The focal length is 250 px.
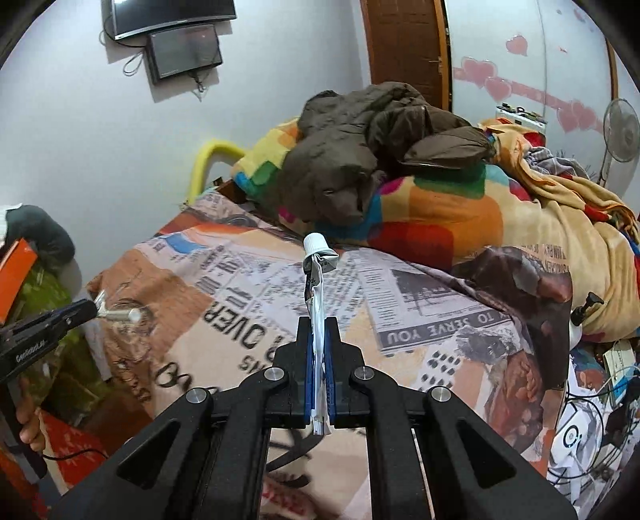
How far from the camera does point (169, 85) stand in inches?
32.64

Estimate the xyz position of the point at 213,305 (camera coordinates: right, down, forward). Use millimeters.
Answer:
(-166, 68, 387)

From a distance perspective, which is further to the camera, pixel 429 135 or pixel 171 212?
pixel 171 212

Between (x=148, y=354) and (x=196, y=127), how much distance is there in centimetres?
120.7

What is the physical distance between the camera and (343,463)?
19.5cm

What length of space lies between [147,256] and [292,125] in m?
0.61

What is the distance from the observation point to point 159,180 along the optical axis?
1.03 m

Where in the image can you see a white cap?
[313, 242]

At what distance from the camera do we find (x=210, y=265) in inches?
18.34

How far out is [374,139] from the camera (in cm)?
44.1

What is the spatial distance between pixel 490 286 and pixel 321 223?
37.3 centimetres

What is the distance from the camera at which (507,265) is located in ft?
1.02

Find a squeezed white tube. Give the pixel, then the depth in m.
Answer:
(316, 288), 0.133 m

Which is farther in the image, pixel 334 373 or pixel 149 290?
pixel 149 290

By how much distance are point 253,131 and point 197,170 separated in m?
0.49

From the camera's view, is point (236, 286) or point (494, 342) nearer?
point (494, 342)

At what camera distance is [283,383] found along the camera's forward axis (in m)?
0.08

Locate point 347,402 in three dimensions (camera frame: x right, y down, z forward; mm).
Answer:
(11, 44, 69)

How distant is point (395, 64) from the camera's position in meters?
1.82
